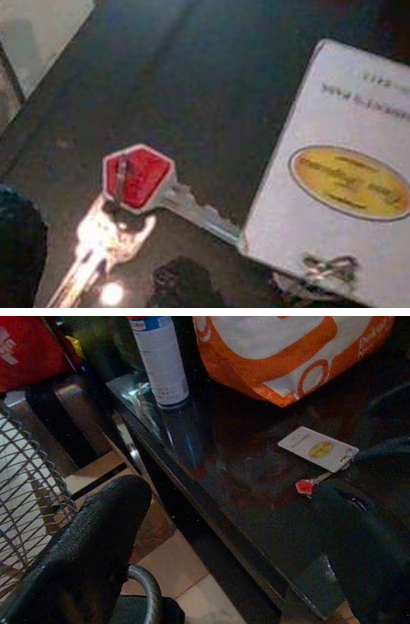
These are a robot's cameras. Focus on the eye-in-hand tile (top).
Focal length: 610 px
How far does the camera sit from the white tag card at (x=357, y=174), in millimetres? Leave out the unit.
177

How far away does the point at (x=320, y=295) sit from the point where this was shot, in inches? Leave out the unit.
6

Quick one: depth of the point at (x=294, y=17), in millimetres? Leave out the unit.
214

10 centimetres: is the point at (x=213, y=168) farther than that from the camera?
Yes

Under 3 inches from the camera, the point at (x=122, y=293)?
No

